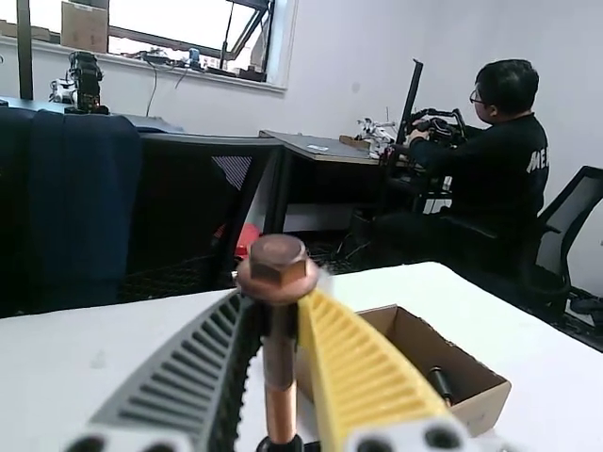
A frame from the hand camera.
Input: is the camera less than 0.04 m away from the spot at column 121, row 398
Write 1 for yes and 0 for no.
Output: 0
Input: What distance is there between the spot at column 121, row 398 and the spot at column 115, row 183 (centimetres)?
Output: 40.9
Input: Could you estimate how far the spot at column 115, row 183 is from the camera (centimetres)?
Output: 45.5
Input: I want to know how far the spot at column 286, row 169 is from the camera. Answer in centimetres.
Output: 187.4
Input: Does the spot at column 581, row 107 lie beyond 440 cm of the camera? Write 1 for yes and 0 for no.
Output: 0
